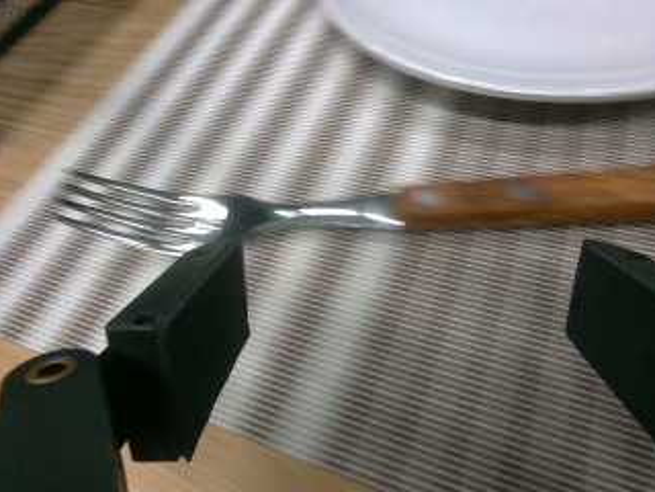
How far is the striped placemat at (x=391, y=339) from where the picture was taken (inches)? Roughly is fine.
About 5 in.
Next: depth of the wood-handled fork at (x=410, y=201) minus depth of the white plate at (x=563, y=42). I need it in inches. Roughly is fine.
About -1 in.
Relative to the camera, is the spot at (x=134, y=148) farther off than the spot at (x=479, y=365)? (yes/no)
Yes.
